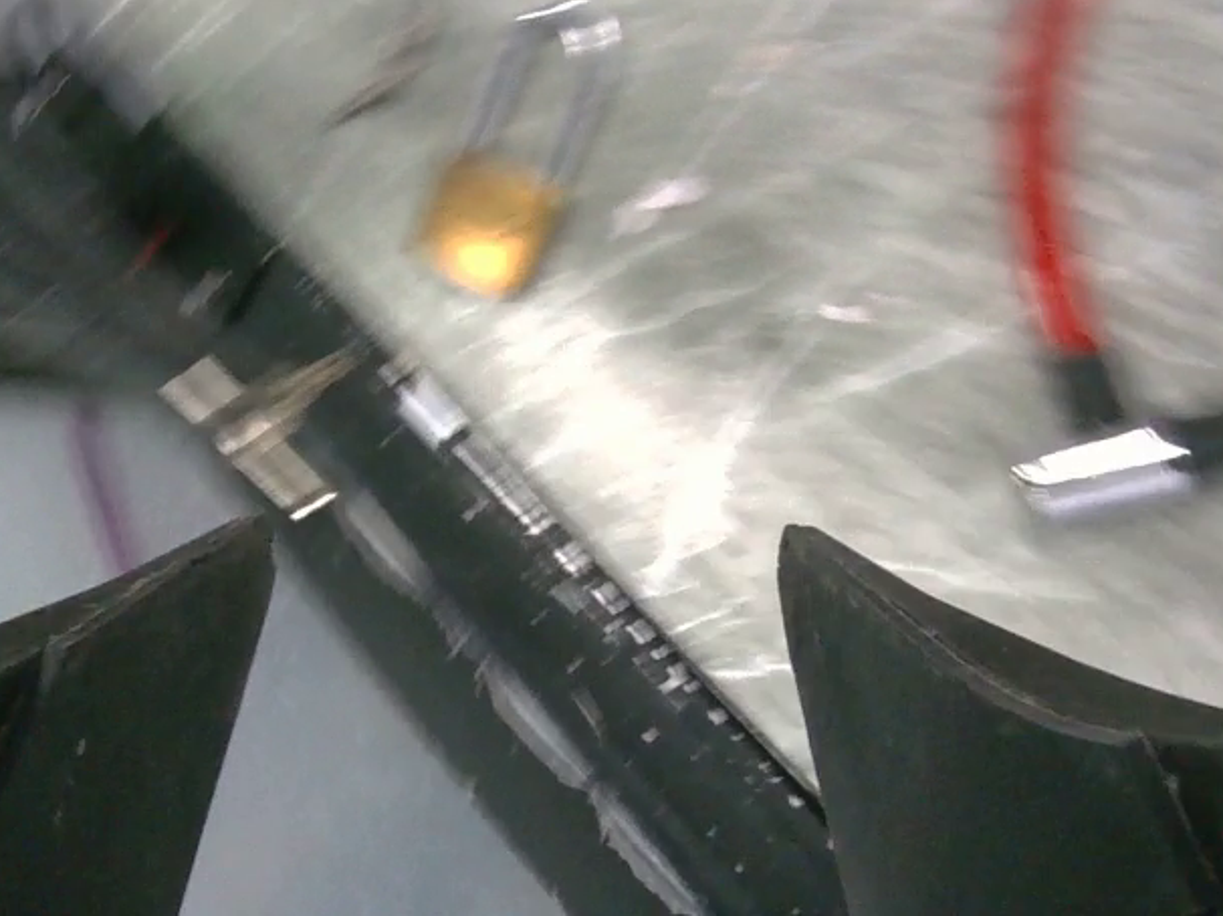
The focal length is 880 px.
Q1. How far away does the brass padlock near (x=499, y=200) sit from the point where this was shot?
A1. Roughly 35.5 centimeters.

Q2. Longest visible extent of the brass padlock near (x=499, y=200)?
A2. Roughly 12.4 centimeters.

